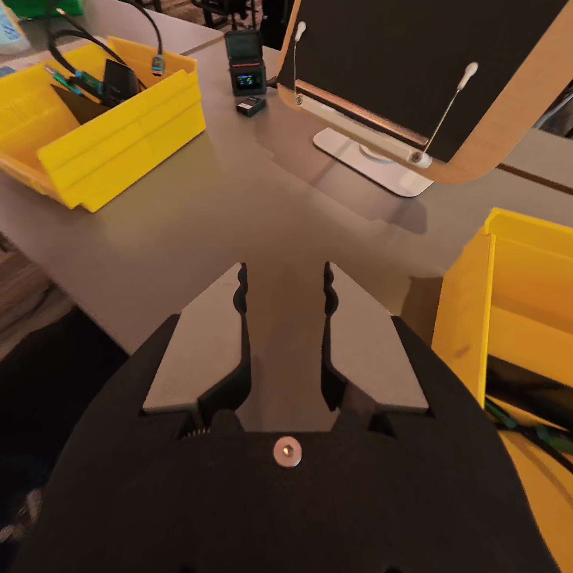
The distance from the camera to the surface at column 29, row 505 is 26.6 centimetres.
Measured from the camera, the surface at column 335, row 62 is 32.2 centimetres away.
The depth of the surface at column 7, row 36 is 60.8 centimetres.
